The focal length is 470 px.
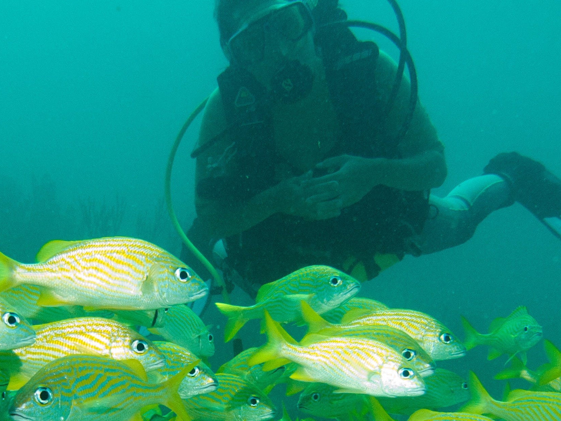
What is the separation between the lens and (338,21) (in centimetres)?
452

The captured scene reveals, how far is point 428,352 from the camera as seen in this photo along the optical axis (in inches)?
112

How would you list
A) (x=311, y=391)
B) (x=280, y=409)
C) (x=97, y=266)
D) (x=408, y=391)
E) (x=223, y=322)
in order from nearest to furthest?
(x=97, y=266), (x=408, y=391), (x=311, y=391), (x=280, y=409), (x=223, y=322)

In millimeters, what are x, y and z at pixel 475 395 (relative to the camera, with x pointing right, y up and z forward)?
(910, -913, 2632)

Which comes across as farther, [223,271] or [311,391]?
[223,271]

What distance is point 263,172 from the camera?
4.39 m

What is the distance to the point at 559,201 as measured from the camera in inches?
319

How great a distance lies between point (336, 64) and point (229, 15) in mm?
1054

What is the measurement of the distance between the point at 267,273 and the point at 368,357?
2.70m

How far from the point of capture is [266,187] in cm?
445

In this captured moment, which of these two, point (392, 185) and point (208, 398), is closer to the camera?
point (208, 398)

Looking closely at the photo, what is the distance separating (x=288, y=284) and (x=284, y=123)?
190 centimetres

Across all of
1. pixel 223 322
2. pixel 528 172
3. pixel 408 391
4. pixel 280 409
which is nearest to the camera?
pixel 408 391

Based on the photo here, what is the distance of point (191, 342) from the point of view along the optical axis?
120 inches

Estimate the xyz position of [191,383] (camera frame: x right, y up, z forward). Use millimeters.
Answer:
(-380, -726, 1937)

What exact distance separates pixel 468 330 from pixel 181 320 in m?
2.48

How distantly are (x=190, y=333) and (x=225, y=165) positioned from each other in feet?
5.75

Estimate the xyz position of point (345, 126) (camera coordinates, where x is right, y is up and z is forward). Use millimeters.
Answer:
(521, 747, 4462)

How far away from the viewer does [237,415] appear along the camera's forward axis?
2557 millimetres

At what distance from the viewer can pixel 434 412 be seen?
2196 millimetres

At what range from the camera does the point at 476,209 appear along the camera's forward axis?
6738 mm

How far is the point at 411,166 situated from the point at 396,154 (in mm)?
328

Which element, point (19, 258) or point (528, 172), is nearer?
point (528, 172)
